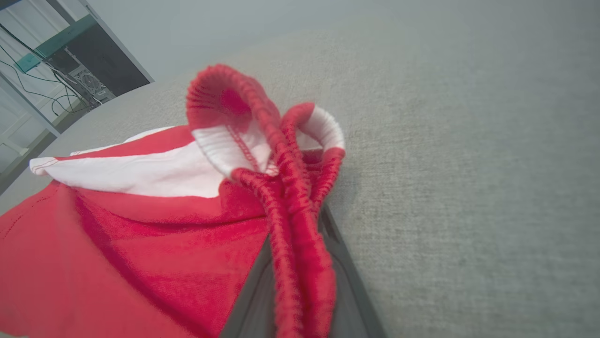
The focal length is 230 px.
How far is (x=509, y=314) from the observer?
0.071 metres

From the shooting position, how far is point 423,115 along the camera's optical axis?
0.132 metres

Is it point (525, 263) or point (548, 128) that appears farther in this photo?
point (548, 128)

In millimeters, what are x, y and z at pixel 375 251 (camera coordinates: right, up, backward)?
(32, -35, -96)

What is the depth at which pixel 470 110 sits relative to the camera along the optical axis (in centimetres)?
12.3

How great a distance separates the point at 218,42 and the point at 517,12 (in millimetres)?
582

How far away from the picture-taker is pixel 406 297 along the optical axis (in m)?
0.083

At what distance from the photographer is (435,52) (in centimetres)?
16.9

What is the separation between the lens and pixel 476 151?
0.107 m

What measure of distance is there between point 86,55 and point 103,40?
93 millimetres

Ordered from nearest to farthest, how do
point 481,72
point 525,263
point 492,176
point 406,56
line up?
point 525,263 → point 492,176 → point 481,72 → point 406,56

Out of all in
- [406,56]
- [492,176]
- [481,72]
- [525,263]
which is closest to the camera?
[525,263]

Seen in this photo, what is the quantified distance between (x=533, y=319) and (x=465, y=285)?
20 millimetres

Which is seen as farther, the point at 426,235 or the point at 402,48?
the point at 402,48

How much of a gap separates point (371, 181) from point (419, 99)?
6.7cm

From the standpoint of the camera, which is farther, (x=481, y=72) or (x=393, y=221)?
(x=481, y=72)

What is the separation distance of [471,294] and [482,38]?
0.180m

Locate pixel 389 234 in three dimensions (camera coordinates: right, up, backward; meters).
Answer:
(0.039, -0.029, -0.098)

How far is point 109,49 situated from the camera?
3.044 feet

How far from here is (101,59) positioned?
920 millimetres

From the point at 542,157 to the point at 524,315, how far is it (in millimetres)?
67

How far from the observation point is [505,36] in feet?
0.515

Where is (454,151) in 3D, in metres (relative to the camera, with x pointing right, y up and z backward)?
(0.076, 0.008, -0.111)
